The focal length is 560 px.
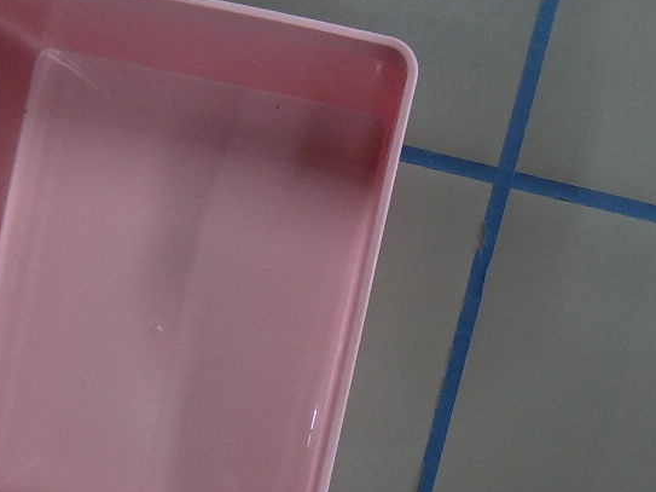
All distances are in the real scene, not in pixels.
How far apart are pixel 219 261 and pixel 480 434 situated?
190 millimetres

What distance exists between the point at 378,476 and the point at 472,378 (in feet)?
0.272

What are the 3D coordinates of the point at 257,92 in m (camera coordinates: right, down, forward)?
(-0.043, -0.093, 0.341)

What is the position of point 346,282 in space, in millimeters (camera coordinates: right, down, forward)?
(11, 22, 339)

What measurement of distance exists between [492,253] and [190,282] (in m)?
0.185

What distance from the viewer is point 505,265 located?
1.088 feet

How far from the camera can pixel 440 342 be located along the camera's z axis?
336 mm

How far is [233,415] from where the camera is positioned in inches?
13.64

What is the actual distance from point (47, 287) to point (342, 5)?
25.2 cm

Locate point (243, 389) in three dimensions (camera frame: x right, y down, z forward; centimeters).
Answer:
(-5.2, 8.8, 34.6)

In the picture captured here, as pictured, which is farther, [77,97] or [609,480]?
[77,97]

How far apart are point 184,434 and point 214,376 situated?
0.134 feet

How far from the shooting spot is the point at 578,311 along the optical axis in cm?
32.8

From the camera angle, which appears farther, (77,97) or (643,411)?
(77,97)

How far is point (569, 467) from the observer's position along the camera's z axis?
0.329 meters

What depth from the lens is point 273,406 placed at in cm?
34.4

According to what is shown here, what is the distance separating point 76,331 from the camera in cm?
35.4

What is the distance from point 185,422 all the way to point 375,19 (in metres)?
0.272

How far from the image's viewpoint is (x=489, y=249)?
1.090ft

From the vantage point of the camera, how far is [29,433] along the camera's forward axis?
1.175 feet
